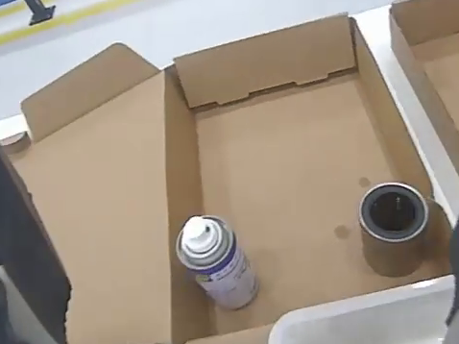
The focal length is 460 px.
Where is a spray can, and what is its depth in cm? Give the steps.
Position in the image: (216, 267)
Endpoints: (193, 279), (240, 246)
Size in pixels = sqrt((240 - 193)^2 + (279 - 246)^2) = 57 px
Real size ≈ 4.3 cm
Depth = focal length * real size / size in pixels = 460 * 4.3 / 57 = 34.7 cm
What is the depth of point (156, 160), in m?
0.444
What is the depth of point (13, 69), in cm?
217.4
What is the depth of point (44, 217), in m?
0.487
